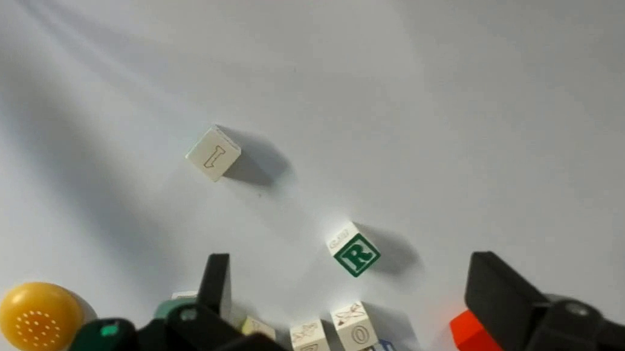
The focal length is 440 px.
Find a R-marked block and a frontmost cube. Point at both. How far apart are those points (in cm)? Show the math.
R-marked block: pixel (354, 251), depth ≈ 36.8 cm
Frontmost cube: pixel (480, 350), depth ≈ 40.2 cm
Offset in the image plane ≈ 15.2 cm
Depth offset = 40.2 - 36.8 = 3.4 cm
Total distance = sqrt(offset in the image plane^2 + depth offset^2) = sqrt(15.2^2 + 3.4^2) = 15.6 cm
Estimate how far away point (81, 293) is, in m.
0.404
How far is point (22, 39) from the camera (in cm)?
33.4
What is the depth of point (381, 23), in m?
0.341
